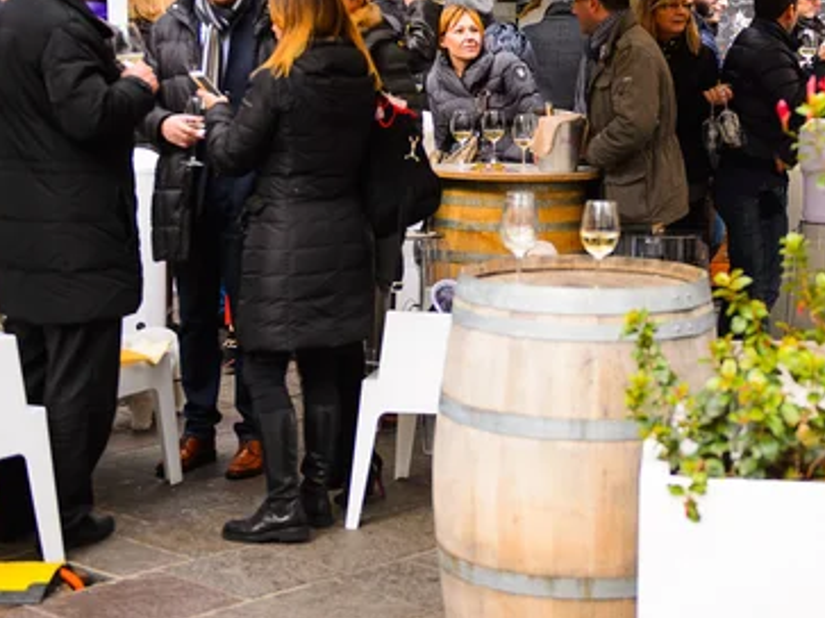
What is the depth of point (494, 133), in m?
7.49
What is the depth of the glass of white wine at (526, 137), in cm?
752.0
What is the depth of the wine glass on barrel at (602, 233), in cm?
453.1
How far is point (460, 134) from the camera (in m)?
7.63
